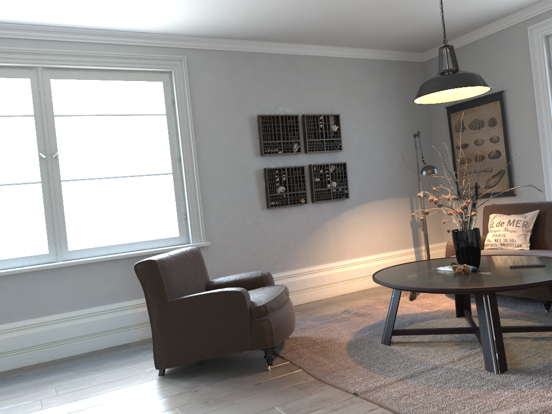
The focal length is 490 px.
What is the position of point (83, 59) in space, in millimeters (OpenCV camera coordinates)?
(-1668, -1276, 4247)

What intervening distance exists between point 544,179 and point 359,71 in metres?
2.29

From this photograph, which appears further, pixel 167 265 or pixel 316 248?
pixel 316 248

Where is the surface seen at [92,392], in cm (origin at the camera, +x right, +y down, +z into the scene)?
(-117, 118, 314)

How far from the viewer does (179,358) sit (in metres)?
3.25

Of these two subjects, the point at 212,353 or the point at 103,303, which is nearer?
the point at 212,353

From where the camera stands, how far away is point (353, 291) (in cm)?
547

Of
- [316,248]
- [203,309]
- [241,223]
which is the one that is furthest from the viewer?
[316,248]

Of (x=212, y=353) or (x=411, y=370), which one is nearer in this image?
(x=411, y=370)

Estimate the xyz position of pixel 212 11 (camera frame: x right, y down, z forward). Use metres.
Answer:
(-0.53, -1.65, 4.13)

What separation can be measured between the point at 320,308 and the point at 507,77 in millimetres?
3141

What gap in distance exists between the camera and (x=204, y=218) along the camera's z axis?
4.73 metres

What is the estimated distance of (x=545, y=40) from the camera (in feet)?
15.9

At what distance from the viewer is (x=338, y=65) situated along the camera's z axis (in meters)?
5.58

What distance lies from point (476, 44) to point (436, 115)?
3.12ft

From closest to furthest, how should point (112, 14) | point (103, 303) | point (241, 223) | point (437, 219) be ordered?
point (112, 14) → point (103, 303) → point (241, 223) → point (437, 219)

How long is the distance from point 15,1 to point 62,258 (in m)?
2.02

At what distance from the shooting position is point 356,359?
318cm

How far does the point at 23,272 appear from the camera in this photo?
154 inches

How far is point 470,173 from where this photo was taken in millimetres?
5726

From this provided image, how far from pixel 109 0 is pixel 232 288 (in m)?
2.37

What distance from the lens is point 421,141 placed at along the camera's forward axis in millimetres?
6133

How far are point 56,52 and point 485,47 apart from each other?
4386 mm
